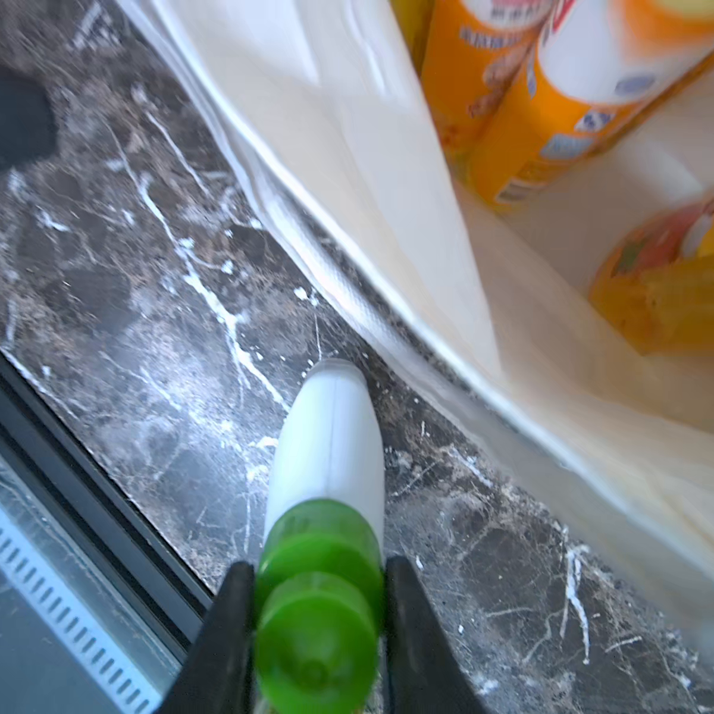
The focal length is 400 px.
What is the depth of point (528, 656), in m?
0.31
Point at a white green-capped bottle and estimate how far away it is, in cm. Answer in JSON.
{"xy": [319, 588], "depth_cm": 7.5}
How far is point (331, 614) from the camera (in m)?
0.07
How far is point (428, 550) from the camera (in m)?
0.31
